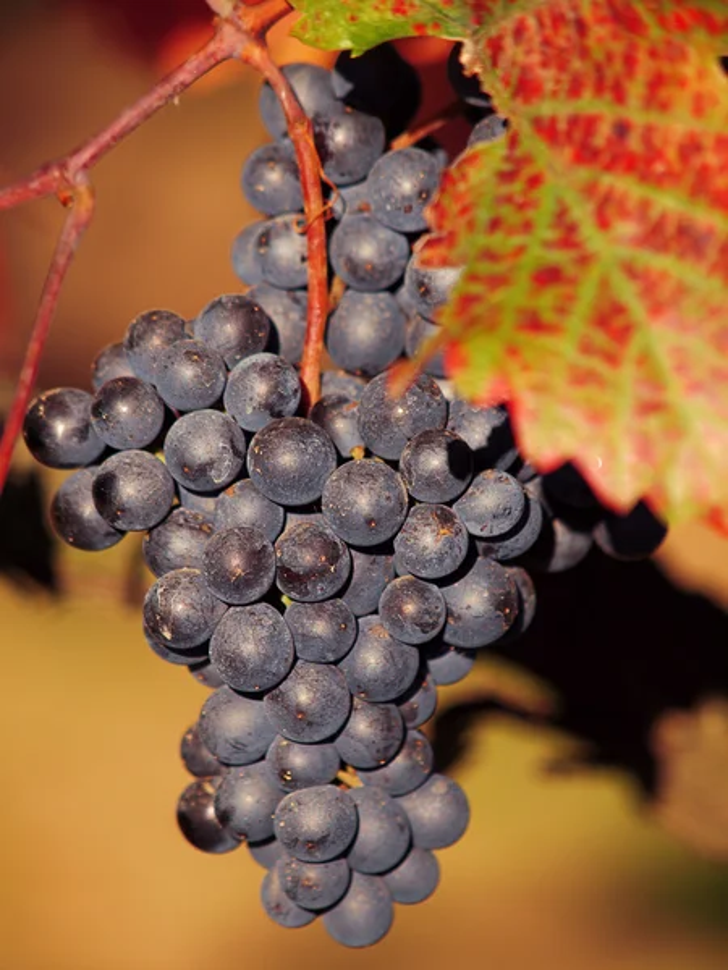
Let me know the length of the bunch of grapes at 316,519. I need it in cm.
15 centimeters

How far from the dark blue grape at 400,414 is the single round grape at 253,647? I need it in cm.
5 centimeters

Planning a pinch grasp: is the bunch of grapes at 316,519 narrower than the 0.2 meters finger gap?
yes

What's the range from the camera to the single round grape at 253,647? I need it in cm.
24 centimeters

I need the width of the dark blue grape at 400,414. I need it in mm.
15 millimeters

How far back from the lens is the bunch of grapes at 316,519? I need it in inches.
10 inches

